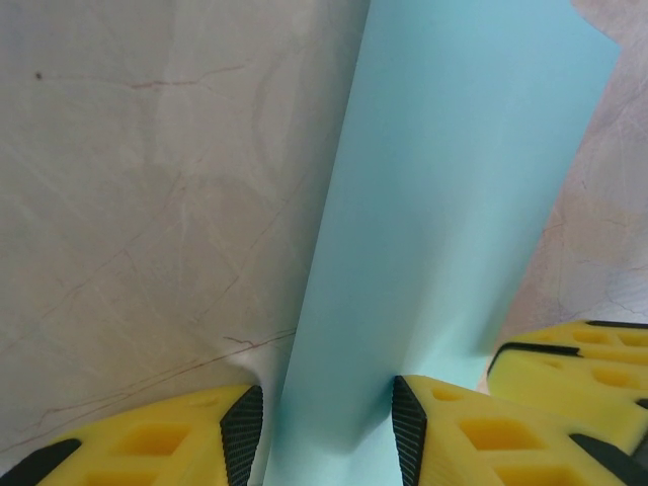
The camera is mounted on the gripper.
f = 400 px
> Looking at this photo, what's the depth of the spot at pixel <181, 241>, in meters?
Around 0.068 m.
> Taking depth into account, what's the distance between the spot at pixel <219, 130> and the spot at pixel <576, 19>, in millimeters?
92 mm or so.
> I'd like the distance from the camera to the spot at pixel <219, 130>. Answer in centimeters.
6.4 cm or so.
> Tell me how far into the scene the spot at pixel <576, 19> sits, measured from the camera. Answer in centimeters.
The spot at pixel <576, 19> sits about 9.5 cm away.
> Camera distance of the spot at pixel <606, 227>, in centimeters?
Roughly 14.9 cm from the viewpoint.
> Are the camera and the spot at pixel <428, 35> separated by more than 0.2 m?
No.
